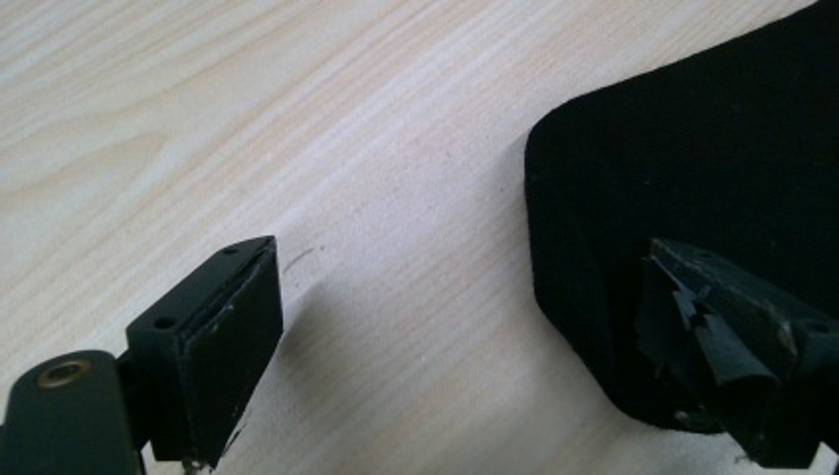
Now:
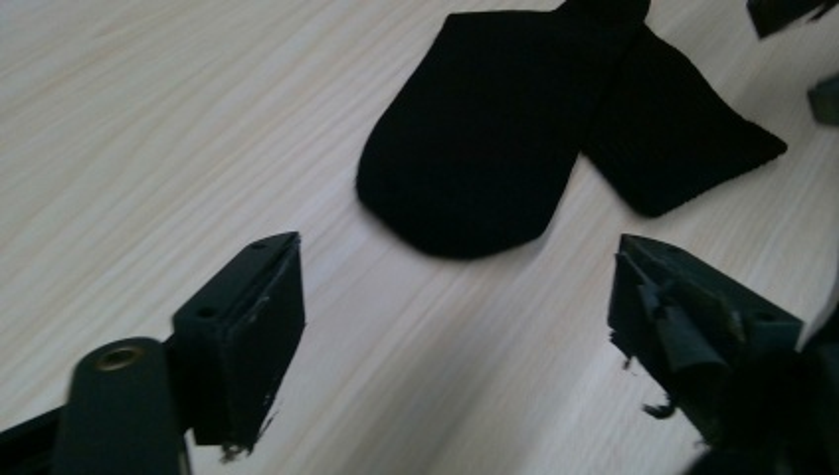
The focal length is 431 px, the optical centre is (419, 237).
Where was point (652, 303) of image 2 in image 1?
on the gripper
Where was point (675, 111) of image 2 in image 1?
out of view
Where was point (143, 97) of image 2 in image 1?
out of view
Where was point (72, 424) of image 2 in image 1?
on the gripper
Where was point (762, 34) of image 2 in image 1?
out of view
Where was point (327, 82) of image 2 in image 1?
out of view
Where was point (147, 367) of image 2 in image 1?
on the gripper
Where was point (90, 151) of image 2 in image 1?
out of view
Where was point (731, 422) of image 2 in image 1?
on the gripper
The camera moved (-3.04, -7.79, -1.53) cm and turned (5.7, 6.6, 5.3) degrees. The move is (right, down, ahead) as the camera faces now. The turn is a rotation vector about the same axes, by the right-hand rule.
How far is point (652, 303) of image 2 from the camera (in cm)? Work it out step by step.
In image 1: it moves with the camera, so can't triangulate
Estimated depth ≈ 8.1 cm
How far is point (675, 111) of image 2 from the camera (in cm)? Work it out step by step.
In image 1: out of view, so can't triangulate
Estimated depth ≈ 20.2 cm
